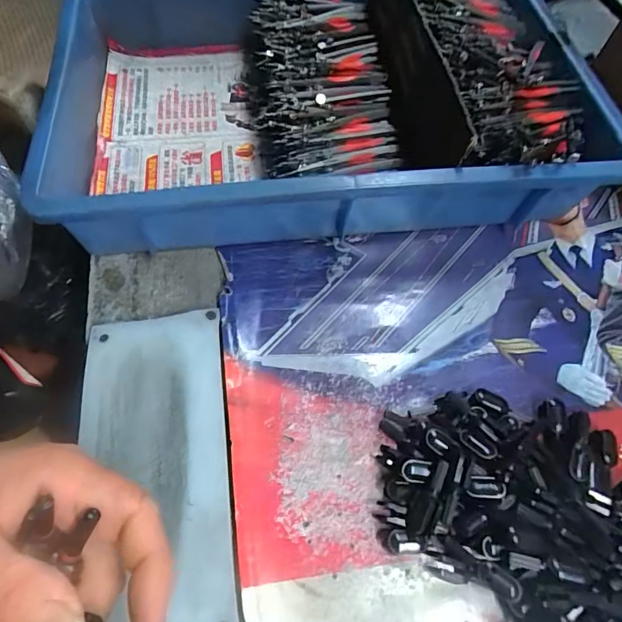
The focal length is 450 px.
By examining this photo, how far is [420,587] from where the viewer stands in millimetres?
272

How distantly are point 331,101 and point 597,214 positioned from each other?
0.25 meters

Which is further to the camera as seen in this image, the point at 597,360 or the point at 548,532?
the point at 597,360

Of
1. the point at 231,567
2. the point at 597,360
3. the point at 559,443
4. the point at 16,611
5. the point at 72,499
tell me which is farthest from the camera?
the point at 597,360

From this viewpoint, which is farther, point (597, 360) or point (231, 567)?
point (597, 360)

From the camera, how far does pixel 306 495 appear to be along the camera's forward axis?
11.31 inches

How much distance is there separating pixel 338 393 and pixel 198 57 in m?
0.38

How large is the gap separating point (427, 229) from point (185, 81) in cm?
29.4

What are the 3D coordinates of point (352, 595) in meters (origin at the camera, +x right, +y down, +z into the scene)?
(0.023, 0.162, 0.267)

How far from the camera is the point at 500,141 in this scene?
321mm

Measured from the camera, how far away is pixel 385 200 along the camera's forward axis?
12.46 inches

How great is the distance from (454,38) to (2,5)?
3.658 ft

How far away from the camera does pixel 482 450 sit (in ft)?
0.94

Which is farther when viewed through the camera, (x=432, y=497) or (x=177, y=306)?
(x=177, y=306)

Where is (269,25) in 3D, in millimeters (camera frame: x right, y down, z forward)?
(-39, -269, 404)

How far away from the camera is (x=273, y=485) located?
0.943 feet

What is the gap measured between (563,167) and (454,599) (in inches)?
11.23

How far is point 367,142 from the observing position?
363 mm

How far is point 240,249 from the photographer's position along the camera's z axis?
359mm

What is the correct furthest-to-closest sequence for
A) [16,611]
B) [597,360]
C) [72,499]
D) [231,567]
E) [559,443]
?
[597,360]
[559,443]
[231,567]
[72,499]
[16,611]

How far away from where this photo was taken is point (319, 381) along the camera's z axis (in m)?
0.32

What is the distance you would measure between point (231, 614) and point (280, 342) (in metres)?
0.16

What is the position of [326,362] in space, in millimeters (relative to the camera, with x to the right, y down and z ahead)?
(11, 37, 327)
